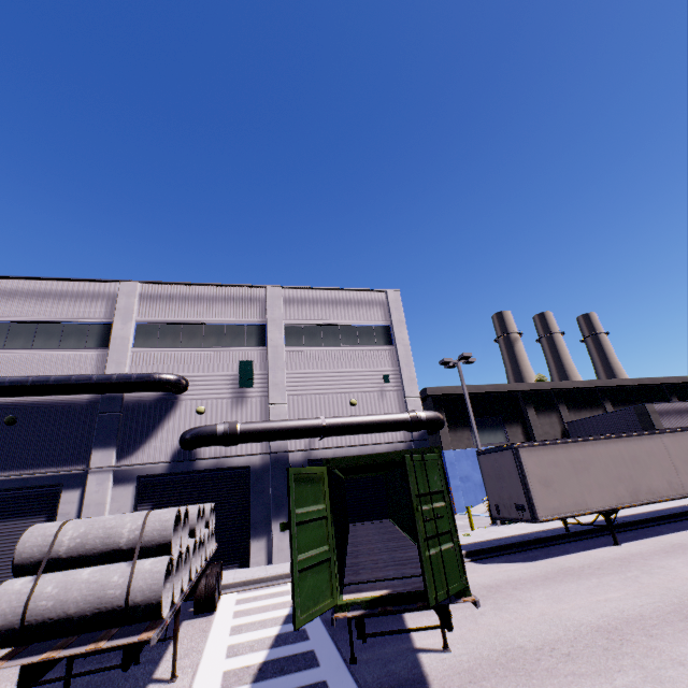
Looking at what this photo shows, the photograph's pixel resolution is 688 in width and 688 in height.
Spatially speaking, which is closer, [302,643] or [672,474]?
[302,643]

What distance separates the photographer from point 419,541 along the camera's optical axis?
4.76m

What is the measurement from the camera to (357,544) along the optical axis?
9.95 metres

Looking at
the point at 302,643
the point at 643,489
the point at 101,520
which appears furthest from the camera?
the point at 643,489

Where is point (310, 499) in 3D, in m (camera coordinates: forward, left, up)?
(5.21, 0.51, -2.35)

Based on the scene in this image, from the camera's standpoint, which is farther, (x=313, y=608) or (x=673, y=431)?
(x=673, y=431)

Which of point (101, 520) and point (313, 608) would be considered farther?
point (101, 520)

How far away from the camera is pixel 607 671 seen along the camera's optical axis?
218 inches

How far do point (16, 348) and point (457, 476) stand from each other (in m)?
31.1

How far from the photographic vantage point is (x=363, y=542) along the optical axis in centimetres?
1019

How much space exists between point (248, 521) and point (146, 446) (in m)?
6.11

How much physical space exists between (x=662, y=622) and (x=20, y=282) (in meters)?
27.6

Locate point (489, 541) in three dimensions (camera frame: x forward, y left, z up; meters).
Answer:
(15.34, -6.49, -8.79)

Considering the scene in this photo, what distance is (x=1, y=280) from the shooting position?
712 inches

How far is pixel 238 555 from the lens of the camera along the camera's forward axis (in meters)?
16.0

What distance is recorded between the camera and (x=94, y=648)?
16.0 ft

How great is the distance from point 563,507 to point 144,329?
70.0ft

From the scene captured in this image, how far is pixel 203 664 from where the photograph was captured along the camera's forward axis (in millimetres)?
7391

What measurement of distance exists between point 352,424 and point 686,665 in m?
13.4

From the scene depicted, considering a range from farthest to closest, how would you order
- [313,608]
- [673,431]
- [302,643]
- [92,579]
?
[673,431], [302,643], [92,579], [313,608]

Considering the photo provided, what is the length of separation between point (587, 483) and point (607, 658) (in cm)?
931

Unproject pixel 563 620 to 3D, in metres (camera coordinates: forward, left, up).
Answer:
(7.48, -4.78, -6.02)

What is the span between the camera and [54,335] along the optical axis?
1772cm
